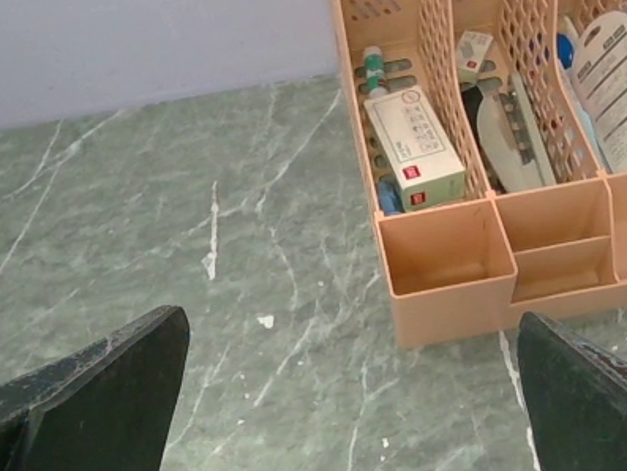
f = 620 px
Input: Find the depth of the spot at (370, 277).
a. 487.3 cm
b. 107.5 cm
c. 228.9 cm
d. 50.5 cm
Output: d
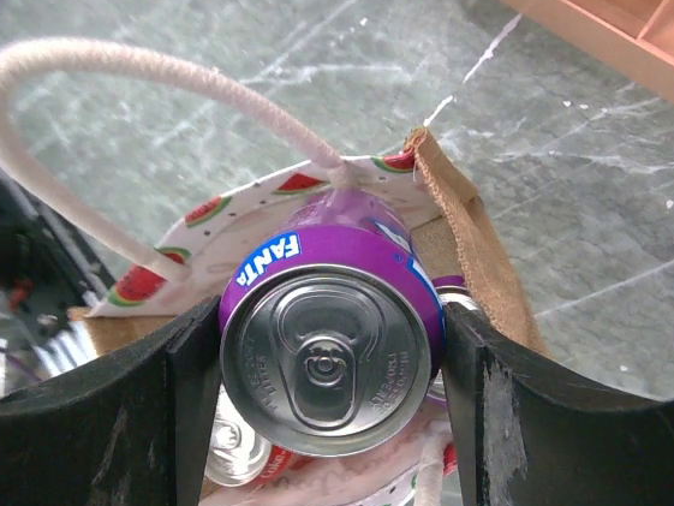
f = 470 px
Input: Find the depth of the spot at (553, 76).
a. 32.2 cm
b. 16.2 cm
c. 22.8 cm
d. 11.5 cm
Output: a
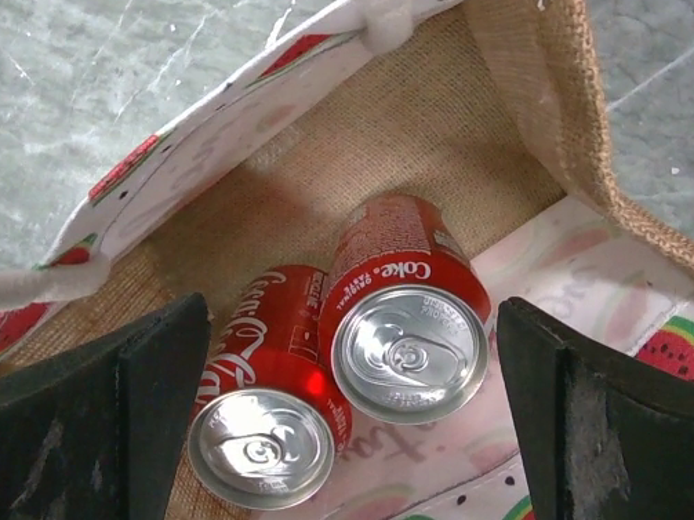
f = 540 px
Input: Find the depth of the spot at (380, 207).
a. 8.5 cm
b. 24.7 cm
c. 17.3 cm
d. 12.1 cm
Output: b
